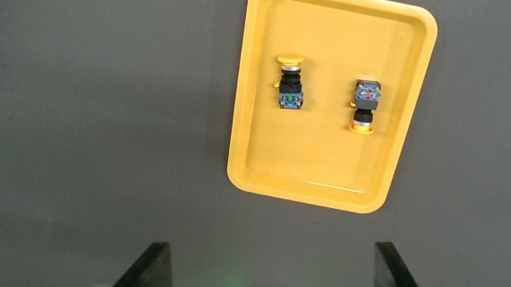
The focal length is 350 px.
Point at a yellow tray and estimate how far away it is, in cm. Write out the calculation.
Position in the image: (301, 155)
Endpoints: (238, 80), (411, 114)
Span in the image = sqrt((411 - 238)^2 + (114 - 80)^2) = 176 px
Physical span: about 26.5 cm
Distance from the camera = focal length * physical span / span in the image = 350 * 26.5 / 176 = 52.7 cm
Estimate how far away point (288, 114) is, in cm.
56.0
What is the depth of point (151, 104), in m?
0.577
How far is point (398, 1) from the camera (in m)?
0.490
